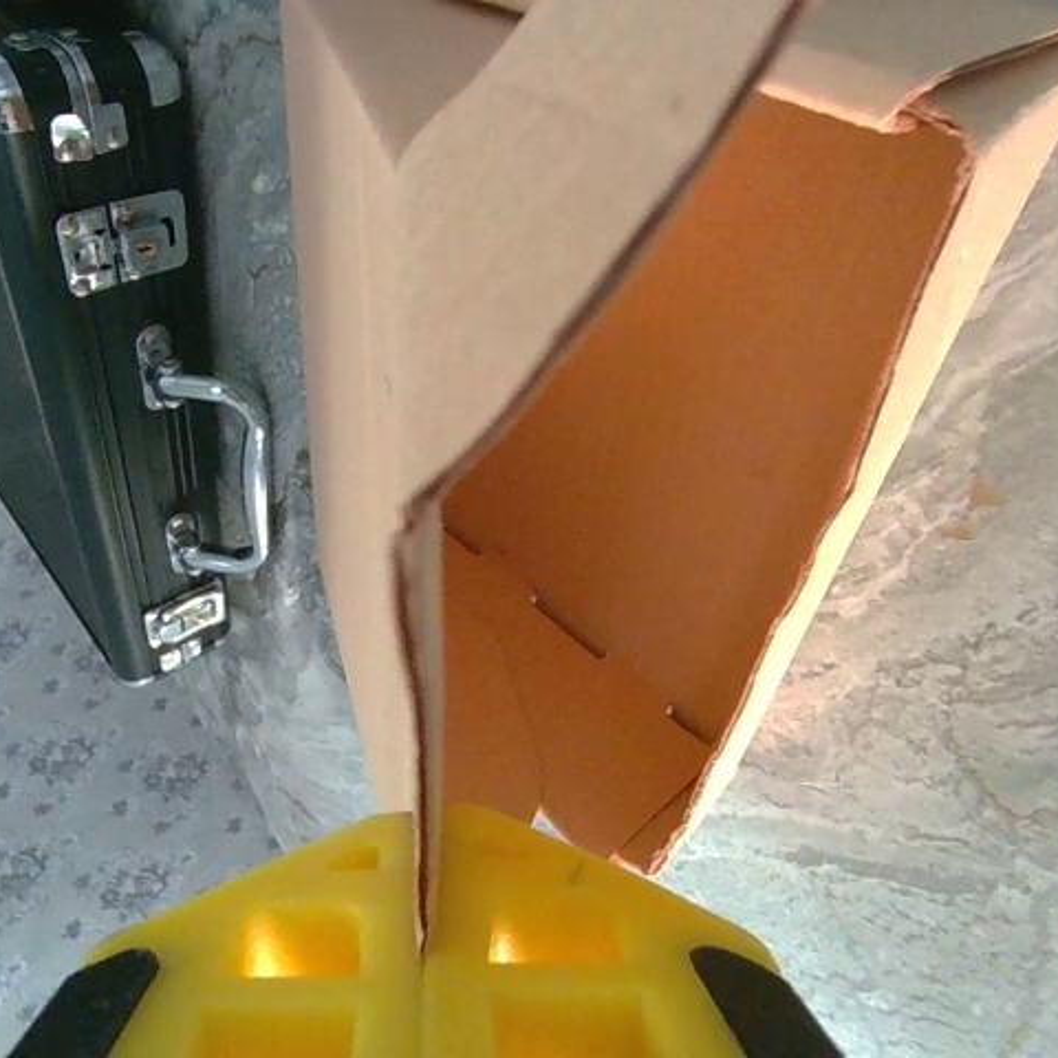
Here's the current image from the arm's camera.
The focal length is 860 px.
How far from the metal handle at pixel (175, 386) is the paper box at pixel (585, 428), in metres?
0.174
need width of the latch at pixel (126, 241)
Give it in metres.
0.024
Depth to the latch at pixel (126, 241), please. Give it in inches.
10.3
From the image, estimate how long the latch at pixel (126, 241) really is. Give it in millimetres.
40
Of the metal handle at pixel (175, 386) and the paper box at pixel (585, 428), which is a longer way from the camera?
metal handle
